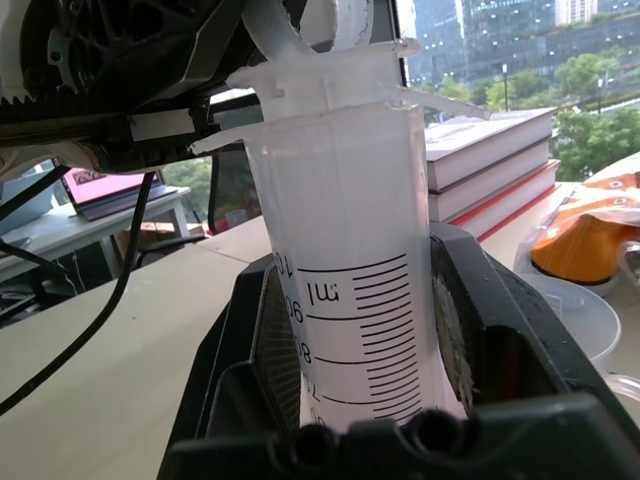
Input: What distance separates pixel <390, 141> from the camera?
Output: I'd say 7.3 centimeters.
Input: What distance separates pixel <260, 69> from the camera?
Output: I'd say 7.0 centimeters.
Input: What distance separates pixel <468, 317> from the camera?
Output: I'd say 6.5 centimeters.
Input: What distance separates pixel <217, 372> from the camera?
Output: I'd say 6.2 centimeters.
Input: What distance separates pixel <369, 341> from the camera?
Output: I'd say 8.4 centimeters.
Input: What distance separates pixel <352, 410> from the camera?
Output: I'd say 8.8 centimeters.
